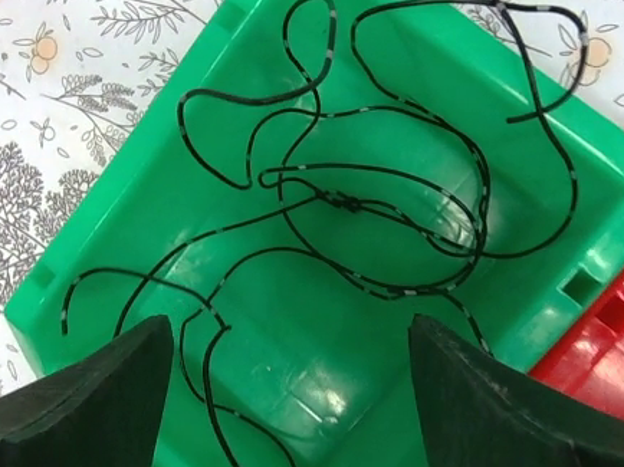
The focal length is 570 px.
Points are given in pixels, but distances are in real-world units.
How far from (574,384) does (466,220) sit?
8.8cm

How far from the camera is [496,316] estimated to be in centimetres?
15.6

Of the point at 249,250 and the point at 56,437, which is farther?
the point at 249,250

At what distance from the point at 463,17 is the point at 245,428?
0.169 m

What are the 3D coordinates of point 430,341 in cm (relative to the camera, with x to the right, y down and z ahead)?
(2.7, 2.4, 12.7)

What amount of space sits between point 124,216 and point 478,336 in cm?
10.4

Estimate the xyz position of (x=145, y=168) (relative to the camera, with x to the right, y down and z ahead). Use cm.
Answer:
(-4.6, -1.8, 15.4)

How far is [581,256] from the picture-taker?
138mm

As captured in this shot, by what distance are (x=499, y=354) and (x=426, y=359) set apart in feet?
0.073

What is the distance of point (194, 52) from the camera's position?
0.151 m

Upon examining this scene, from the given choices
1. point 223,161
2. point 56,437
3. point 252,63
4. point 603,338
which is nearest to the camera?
point 56,437

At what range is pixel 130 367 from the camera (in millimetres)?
108

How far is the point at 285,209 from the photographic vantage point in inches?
8.76

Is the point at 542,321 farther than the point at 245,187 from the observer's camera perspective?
No

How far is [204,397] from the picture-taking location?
0.738ft

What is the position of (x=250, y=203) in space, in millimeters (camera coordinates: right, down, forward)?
(-24, -12, 225)

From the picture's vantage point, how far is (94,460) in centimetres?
8.9

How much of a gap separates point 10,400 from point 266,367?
0.480 feet

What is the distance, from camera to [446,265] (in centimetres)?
21.5

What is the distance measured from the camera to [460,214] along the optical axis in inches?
8.45

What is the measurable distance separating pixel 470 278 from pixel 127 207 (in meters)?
0.127

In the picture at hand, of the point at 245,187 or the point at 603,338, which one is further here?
the point at 245,187

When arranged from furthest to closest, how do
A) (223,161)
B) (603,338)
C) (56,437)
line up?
(223,161)
(603,338)
(56,437)
